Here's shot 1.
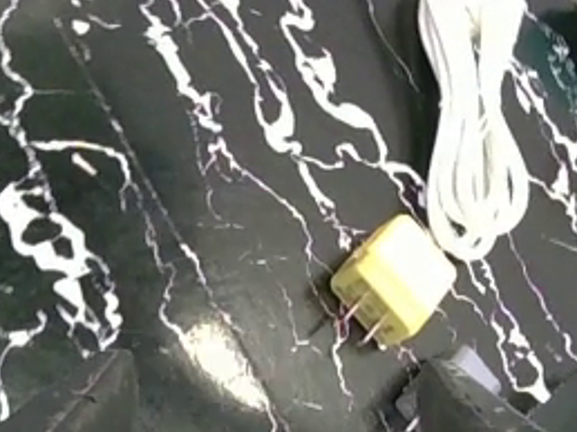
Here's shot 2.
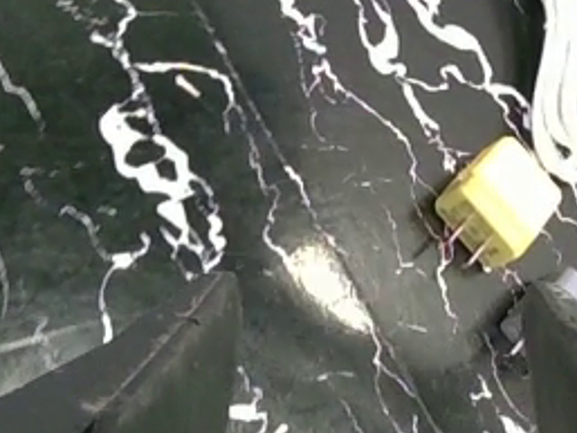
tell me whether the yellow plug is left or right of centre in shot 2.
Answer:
right
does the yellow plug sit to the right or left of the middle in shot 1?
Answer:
right
